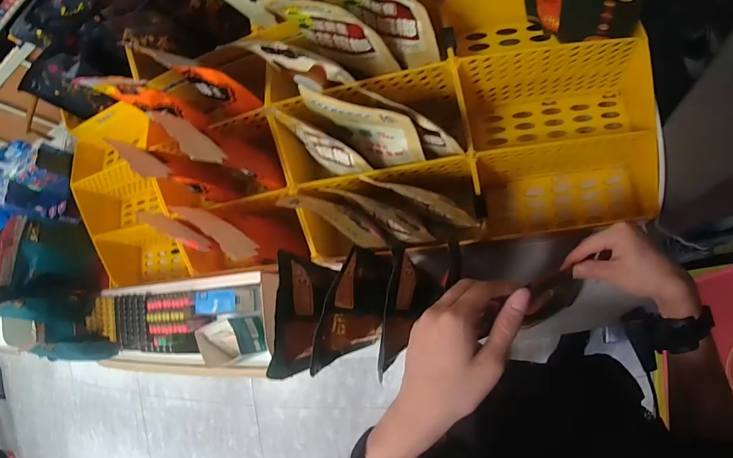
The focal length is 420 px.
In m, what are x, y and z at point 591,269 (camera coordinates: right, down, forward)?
(0.235, 0.042, 0.392)

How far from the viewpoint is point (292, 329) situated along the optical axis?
1.703ft

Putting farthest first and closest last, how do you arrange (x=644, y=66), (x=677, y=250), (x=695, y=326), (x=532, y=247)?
(x=677, y=250) > (x=532, y=247) > (x=644, y=66) > (x=695, y=326)

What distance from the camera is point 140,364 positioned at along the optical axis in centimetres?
78.8

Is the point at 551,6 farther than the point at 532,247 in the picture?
No

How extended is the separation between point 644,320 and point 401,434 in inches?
11.18

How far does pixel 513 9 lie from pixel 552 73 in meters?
0.144

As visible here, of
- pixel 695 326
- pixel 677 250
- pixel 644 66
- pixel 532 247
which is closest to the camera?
pixel 695 326

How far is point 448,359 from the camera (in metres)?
0.295

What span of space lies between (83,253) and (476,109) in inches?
31.59

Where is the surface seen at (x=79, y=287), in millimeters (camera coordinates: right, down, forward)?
(-633, 126, 757)

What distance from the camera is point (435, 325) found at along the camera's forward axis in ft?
1.009

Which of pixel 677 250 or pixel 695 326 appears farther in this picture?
pixel 677 250

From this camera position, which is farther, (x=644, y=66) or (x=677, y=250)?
(x=677, y=250)

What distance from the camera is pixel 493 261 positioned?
2.035 ft

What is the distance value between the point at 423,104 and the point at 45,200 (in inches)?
31.65

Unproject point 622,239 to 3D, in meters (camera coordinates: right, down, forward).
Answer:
(0.260, 0.010, 0.368)

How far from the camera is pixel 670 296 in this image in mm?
332

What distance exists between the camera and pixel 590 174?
0.592m

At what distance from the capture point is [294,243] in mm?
623

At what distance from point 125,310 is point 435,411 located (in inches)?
27.67

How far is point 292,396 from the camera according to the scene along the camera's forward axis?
5.358ft

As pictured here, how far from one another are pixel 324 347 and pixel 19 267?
0.649 metres
